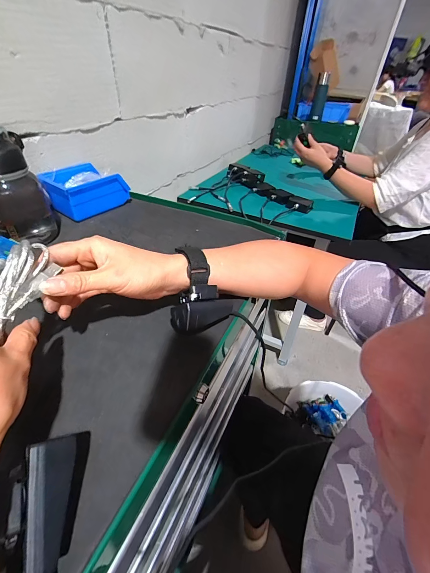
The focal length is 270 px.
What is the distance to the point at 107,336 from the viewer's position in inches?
12.45

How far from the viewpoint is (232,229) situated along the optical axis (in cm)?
53.7

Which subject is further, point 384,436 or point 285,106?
point 285,106

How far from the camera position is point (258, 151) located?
1.491m

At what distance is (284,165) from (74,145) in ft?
3.431

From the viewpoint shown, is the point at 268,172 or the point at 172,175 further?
the point at 268,172

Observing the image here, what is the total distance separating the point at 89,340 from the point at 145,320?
0.067 metres

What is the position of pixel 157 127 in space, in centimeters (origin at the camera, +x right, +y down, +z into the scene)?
(-16.8, -46.4, 78.1)

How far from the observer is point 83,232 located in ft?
1.684

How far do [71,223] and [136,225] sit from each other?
0.131 metres

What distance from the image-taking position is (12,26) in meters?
0.423

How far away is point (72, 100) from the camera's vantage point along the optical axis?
0.544 meters

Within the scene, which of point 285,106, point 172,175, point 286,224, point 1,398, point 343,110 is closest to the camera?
point 1,398

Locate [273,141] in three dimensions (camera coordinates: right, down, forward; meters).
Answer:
(0.355, -0.877, 1.616)

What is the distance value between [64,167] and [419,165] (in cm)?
102.6

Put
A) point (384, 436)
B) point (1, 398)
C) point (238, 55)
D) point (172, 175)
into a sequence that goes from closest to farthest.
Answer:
point (1, 398) → point (384, 436) → point (172, 175) → point (238, 55)

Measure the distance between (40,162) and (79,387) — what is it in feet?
1.549

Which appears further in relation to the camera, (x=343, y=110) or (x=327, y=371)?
(x=343, y=110)

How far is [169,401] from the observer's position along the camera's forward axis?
25.9cm

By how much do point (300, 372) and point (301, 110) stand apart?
1.454 metres

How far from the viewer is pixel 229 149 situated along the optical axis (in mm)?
1239

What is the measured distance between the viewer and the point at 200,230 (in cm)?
52.3

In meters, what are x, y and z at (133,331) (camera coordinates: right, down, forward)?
(-0.098, 0.054, 0.322)
